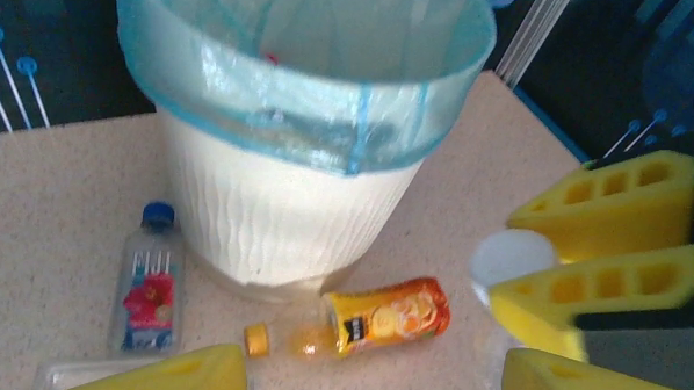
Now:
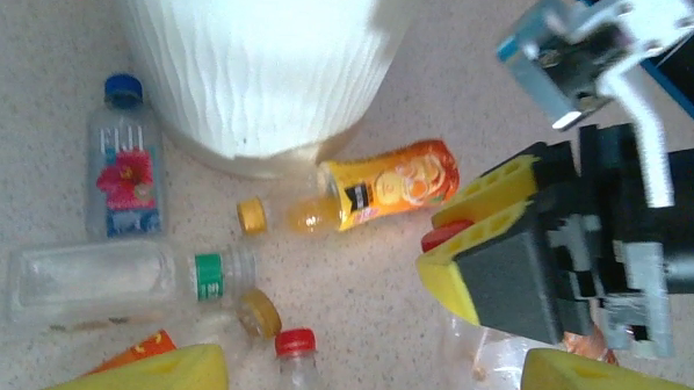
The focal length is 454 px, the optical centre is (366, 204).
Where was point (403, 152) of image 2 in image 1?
[399, 288]
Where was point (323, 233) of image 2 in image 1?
[320, 360]
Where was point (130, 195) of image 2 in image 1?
[151, 315]
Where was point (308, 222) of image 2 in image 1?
[307, 350]
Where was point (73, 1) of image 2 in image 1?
[128, 133]
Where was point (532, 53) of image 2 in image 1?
moved
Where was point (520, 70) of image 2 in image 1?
moved
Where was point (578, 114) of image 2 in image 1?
moved
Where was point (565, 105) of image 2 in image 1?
moved
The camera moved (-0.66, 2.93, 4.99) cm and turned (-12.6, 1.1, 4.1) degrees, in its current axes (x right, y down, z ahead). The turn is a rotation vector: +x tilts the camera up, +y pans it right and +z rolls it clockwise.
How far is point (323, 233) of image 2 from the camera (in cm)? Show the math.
In image 1: (320, 360)
Lens distortion: small
Without the rotation = (320, 360) rotated by (12.6, -1.1, -4.1) degrees = (321, 258)
Shift in y = 258 - 233 = 25 px
Pixels from centre = 258 - 204 = 54 px
Depth = (focal length · move down - pixels from centre · move ahead) / shift = (454 · 2.93 - 54 · 4.99) / 25 = (1330.22 - 269.46) / 25 = 1060.76 / 25 = 42.4 cm
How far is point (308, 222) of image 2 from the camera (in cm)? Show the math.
In image 1: (307, 350)
Lens distortion: small
Without the rotation = (307, 350) rotated by (12.6, -1.1, -4.1) degrees = (308, 250)
Shift in y = 250 - 222 = 28 px
Pixels from centre = 250 - 204 = 46 px
Depth = (focal length · move down - pixels from centre · move ahead) / shift = (454 · 2.93 - 46 · 4.99) / 28 = (1330.22 - 229.54) / 28 = 1100.68 / 28 = 39.3 cm
